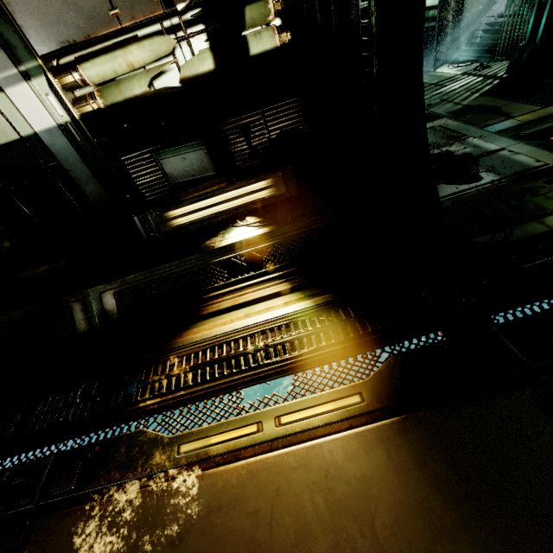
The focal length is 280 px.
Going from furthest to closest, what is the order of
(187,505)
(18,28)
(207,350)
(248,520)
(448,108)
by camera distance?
(448,108), (18,28), (207,350), (187,505), (248,520)

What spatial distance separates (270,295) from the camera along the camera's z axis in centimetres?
300

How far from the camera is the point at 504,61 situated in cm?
888

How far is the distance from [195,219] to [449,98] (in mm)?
8297

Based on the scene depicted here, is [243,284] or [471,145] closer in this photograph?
[243,284]

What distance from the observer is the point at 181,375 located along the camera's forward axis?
99.0 inches

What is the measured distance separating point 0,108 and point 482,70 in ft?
40.0

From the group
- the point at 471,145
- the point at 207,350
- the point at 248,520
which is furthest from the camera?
the point at 471,145

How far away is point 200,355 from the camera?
262cm

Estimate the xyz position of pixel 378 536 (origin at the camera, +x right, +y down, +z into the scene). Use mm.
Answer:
(540, 1382, 1472)

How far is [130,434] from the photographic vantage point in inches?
86.7

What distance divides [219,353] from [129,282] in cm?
144

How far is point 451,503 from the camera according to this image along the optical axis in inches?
58.6

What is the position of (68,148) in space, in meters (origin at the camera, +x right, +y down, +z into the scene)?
(-2.89, -1.78, 3.85)

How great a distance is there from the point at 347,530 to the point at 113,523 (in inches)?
59.8

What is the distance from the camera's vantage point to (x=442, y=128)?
16.1 ft

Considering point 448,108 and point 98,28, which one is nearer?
point 98,28

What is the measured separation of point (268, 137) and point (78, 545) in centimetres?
472

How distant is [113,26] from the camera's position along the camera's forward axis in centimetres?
316

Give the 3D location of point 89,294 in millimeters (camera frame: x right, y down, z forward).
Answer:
(-2168, 205, 3205)

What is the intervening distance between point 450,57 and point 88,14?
42.0 ft

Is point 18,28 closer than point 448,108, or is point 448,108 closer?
point 18,28

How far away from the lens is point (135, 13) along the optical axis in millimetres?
3125
